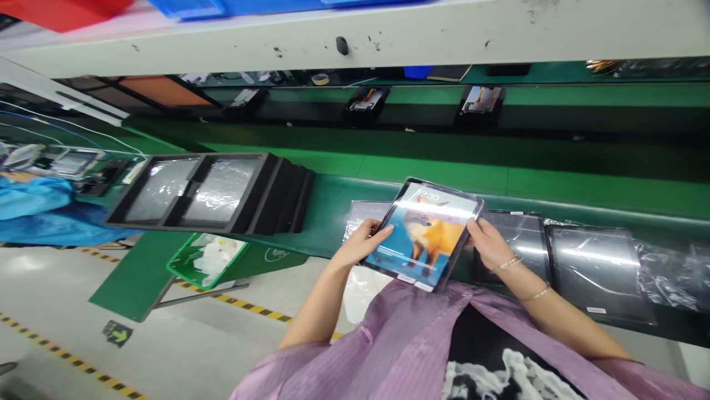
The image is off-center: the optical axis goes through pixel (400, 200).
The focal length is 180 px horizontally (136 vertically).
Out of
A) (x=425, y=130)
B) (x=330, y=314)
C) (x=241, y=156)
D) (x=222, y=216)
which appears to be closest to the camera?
(x=330, y=314)

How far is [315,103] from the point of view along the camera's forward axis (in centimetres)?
80.5

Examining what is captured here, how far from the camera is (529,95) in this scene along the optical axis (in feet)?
2.117

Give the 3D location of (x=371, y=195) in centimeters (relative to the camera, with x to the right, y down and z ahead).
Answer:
(-9.9, -2.3, 59.3)

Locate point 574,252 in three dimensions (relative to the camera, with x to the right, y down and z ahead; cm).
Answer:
(41.9, 16.6, 42.4)

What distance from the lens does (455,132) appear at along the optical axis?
64.0 centimetres

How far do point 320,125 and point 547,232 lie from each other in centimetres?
94.8

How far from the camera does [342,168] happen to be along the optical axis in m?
0.647

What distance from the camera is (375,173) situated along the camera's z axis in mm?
624

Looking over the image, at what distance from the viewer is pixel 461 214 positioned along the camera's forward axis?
331 millimetres

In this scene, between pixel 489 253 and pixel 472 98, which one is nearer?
pixel 489 253

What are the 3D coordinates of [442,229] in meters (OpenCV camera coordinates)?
(0.076, 0.071, 0.329)

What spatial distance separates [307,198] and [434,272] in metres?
0.525

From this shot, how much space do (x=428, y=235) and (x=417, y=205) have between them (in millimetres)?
78

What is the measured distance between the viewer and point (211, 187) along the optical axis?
0.501 metres

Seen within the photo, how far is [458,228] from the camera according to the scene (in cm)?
32.6

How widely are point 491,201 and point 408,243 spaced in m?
0.327

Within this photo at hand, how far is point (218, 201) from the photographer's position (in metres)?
0.479

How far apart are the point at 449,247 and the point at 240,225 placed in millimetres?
505

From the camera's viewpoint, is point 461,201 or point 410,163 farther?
point 410,163

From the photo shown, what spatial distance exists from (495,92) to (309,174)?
0.803 meters

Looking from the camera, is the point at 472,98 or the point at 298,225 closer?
the point at 298,225

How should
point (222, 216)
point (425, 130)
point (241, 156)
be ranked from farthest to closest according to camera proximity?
point (425, 130) → point (241, 156) → point (222, 216)
